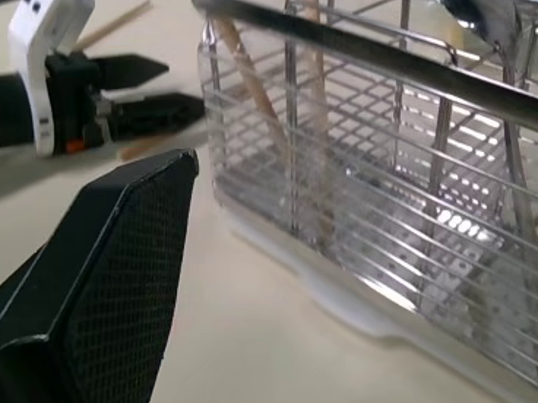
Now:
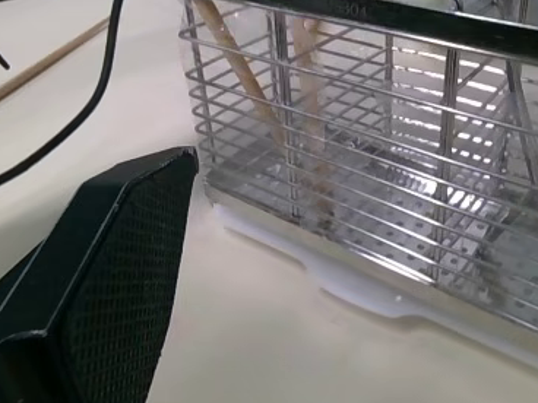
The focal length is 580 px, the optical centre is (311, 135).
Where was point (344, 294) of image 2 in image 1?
[333, 308]
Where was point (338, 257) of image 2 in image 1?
[330, 273]
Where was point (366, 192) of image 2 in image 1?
[360, 216]
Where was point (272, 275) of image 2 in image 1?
[268, 281]
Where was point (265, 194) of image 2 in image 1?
[268, 204]
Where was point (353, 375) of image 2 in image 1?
[331, 388]
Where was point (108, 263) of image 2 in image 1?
on the gripper
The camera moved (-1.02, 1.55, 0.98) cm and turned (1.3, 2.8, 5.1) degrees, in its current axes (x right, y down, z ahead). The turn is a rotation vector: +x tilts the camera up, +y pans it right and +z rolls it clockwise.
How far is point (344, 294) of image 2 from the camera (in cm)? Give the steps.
Match in image 1: (333, 308)
Lens distortion: small
Corrected for the turn = (333, 308) rotated by (-1.3, -2.8, -5.1) degrees = (321, 321)
Shift in y = 321 - 294 = 27 px
Pixels from centre = 321 - 135 = 186 px
Depth = (focal length * move down - pixels from centre * move ahead) / shift = (580 * 1.55 - 186 * 0.98) / 27 = (899 - 182.28) / 27 = 716.72 / 27 = 26.5 cm
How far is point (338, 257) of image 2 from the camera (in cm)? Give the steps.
Match in image 1: (330, 273)
Lens distortion: small
Corrected for the turn = (330, 273) rotated by (-1.3, -2.8, -5.1) degrees = (315, 286)
Shift in y = 286 - 257 = 29 px
Pixels from centre = 286 - 135 = 151 px
Depth = (focal length * move down - pixels from centre * move ahead) / shift = (580 * 1.55 - 151 * 0.98) / 29 = (899 - 147.98) / 29 = 751.02 / 29 = 25.9 cm
